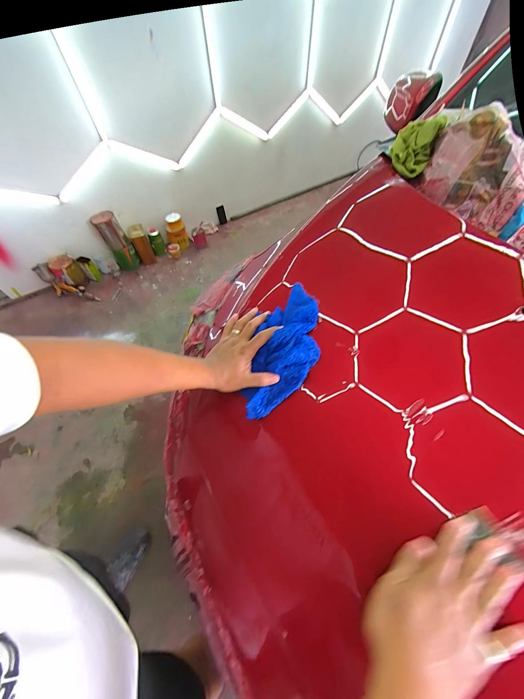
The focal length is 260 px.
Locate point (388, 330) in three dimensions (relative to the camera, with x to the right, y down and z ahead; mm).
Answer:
(729, -110, 1479)

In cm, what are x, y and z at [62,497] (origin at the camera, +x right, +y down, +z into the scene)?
(-96.3, 71.1, 123.7)

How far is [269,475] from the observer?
2.258ft

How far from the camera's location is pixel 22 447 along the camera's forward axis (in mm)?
1413

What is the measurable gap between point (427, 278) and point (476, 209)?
3.183 feet

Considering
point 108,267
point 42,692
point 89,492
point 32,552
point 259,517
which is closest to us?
point 42,692

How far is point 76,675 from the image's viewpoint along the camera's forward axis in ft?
0.688

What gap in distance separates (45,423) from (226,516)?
1.491 meters

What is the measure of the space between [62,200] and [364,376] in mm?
2631

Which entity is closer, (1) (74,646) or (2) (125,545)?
(1) (74,646)

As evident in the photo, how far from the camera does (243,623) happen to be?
0.530 m

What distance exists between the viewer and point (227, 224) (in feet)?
8.494

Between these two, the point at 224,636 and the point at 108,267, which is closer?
the point at 224,636

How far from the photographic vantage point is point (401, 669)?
9.57 inches

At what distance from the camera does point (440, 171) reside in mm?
613

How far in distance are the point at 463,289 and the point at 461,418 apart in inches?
28.99

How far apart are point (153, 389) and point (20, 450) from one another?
5.222ft

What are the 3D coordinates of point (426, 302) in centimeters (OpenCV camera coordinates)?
(94.5, -27.2, 147.9)

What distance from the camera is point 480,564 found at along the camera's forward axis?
0.300 metres

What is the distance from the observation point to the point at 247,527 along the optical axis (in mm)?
584

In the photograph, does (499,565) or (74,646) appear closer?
(74,646)

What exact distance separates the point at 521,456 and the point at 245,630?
1.472 meters

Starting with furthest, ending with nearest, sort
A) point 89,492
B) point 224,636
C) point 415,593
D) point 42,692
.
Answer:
1. point 89,492
2. point 224,636
3. point 415,593
4. point 42,692
